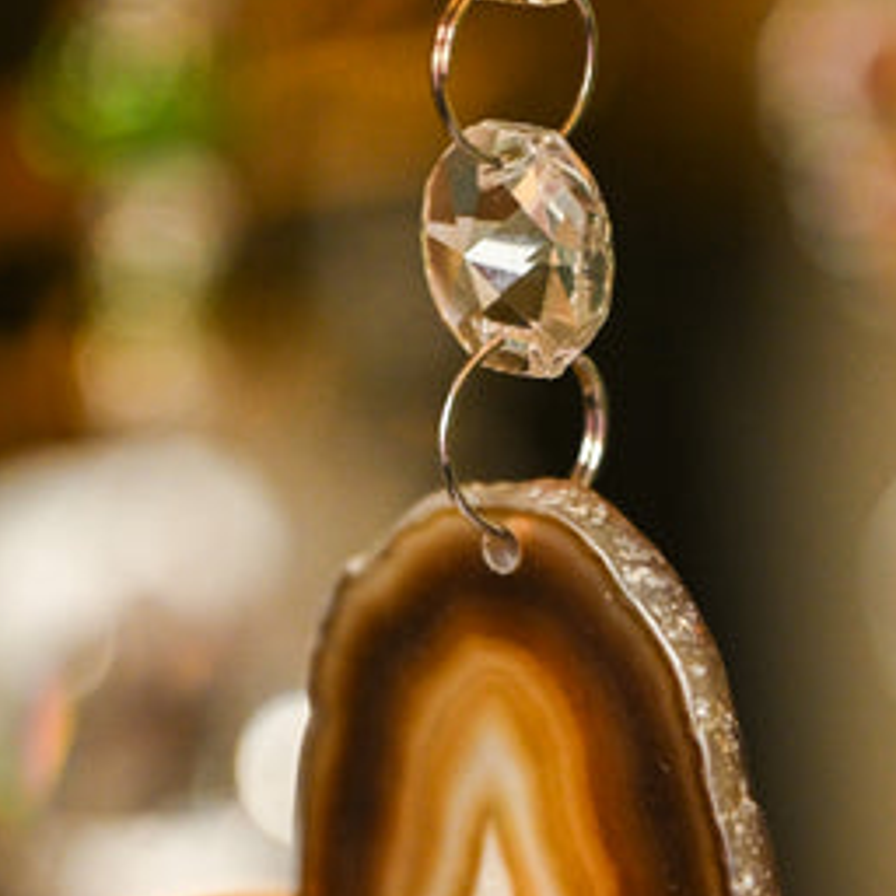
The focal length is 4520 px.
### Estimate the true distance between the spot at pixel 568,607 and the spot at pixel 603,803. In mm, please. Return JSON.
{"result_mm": 11}

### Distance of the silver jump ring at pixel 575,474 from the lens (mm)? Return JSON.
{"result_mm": 256}

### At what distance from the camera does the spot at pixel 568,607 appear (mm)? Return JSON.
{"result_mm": 243}

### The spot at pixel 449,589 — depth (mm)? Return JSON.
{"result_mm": 251}

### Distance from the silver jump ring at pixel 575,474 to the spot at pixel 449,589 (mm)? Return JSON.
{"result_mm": 11}

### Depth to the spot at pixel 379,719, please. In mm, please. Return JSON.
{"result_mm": 257}

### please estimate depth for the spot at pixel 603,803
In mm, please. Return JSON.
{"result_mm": 243}

